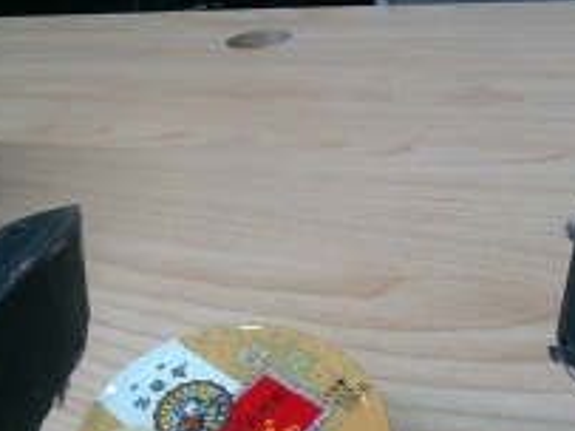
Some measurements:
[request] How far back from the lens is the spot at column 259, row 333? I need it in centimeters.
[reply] 16.0 cm.
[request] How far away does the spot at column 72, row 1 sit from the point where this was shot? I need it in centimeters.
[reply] 210.1 cm.
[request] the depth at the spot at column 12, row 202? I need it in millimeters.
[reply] 285 mm.
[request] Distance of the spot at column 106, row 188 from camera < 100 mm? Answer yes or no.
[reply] No.
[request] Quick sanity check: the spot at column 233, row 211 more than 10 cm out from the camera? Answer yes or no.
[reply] Yes.
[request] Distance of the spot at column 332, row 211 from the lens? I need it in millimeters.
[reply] 251 mm.
